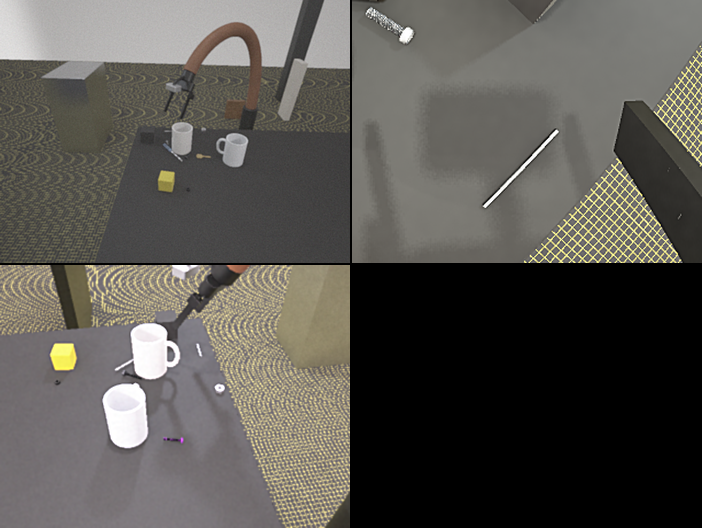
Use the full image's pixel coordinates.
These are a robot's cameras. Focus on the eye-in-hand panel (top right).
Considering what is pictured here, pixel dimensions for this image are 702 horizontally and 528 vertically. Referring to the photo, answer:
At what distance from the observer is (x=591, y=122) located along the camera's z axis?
24.9 cm

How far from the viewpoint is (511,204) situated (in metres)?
0.240

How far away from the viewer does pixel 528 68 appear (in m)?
0.242

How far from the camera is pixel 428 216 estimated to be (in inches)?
9.08

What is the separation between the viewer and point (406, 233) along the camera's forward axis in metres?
0.228

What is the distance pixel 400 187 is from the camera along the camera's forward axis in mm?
228

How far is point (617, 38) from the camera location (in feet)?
0.829

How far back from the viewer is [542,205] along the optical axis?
9.59 inches

